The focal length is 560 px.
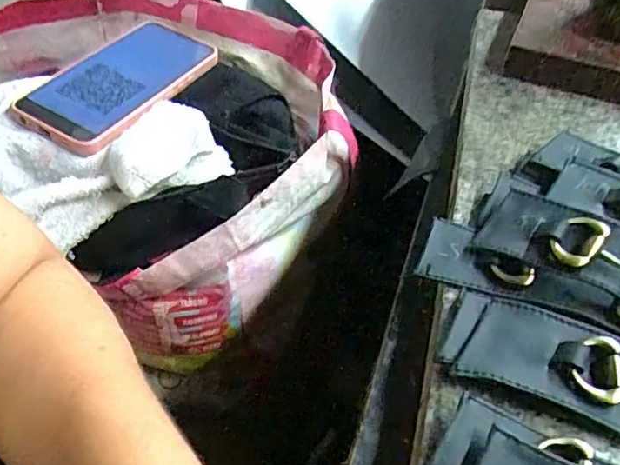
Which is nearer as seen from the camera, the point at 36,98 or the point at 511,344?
the point at 511,344

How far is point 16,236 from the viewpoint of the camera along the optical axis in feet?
0.831

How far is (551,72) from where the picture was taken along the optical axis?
0.379 metres

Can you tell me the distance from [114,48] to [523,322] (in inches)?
15.74

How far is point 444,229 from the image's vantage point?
276 mm

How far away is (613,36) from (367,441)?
0.303m

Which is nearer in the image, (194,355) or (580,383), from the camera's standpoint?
(580,383)

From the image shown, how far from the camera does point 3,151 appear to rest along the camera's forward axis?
394 millimetres

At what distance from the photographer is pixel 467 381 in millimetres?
218

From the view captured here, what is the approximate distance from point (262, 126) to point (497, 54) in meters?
0.168

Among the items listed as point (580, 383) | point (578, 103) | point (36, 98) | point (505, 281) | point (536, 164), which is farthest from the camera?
point (36, 98)

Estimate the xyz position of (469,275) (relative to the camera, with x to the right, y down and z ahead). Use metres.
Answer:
(0.070, 0.020, 0.259)

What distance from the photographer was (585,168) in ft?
0.966

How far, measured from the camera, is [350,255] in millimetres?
457

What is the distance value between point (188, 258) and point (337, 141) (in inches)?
5.91

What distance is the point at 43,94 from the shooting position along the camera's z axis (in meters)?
0.415

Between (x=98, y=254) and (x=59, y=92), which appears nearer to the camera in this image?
(x=98, y=254)

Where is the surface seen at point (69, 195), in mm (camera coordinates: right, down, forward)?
(-162, -25, 363)

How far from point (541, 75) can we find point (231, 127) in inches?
8.33

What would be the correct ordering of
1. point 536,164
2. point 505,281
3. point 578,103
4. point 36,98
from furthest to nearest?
point 36,98
point 578,103
point 536,164
point 505,281

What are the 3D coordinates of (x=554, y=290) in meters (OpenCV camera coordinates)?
(0.104, 0.026, 0.252)

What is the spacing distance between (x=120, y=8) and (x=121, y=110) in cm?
18.0

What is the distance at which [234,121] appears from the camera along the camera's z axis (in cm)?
43.3
